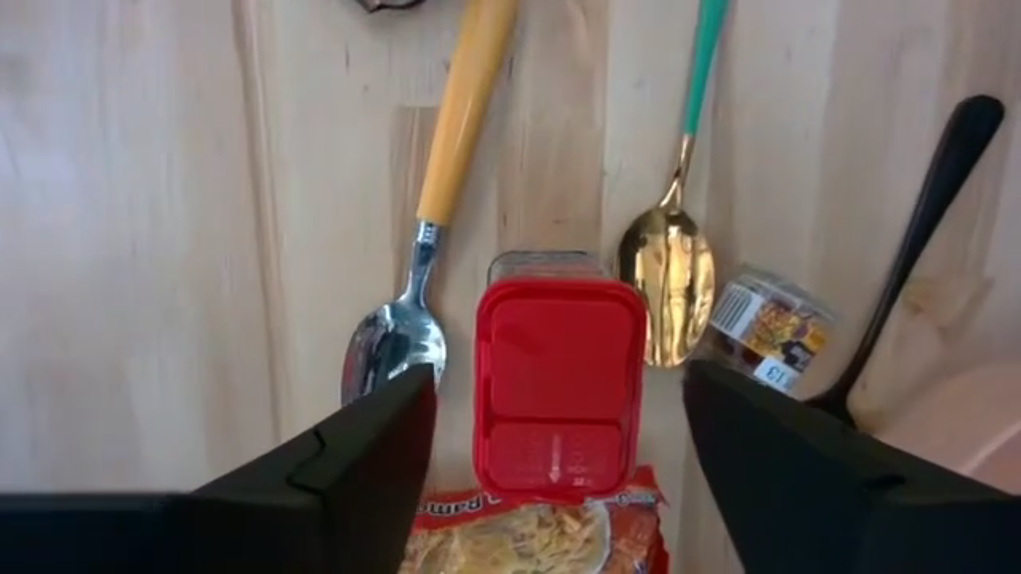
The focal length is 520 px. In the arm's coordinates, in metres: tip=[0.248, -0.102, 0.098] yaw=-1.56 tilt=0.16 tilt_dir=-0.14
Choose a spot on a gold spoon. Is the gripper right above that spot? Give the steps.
Gold spoon: pixel (667, 262)
Going straight down, the gripper lands at: (549, 340)
Offset right in the picture ≈ 0.050 m
Offset up in the picture ≈ 0.013 m
Picture right, in the arm's axes = (cos(yaw), sin(yaw)) = (cos(-1.56), sin(-1.56)) = (0.011, -1.000)
Picture up, in the arm's axes = (-sin(yaw), cos(yaw)) = (1.000, 0.011)
Move = offset right × picture right + offset up × picture up = 0.050 × (0.011, -1.000) + 0.013 × (1.000, 0.011) = (0.014, -0.050) m
New position = tip + move = (0.248, -0.102) + (0.014, -0.050) = (0.262, -0.152) m
Length of the move = √(0.014² + (-0.050)²) = 0.052 m
Lined up (within 0.02 m)? 0.052 ≥ 0.02, so no
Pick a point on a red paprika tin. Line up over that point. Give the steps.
Red paprika tin: pixel (560, 388)
Going straight down, the gripper lands at: (549, 340)
Offset right in the picture ≈ 0.003 m
Offset up in the picture ≈ -0.014 m
Picture right, in the arm's axes = (cos(yaw), sin(yaw)) = (cos(-1.56), sin(-1.56)) = (0.011, -1.000)
Picture up, in the arm's axes = (-sin(yaw), cos(yaw)) = (1.000, 0.011)
Move = offset right × picture right + offset up × picture up = 0.003 × (0.011, -1.000) + (-0.014) × (1.000, 0.011) = (-0.014, -0.003) m
New position = tip + move = (0.248, -0.102) + (-0.014, -0.003) = (0.234, -0.105) m
Length of the move = √((-0.014)² + (-0.003)²) = 0.014 m
Lined up already (within 0.02 m)? 0.014 < 0.02, so yes
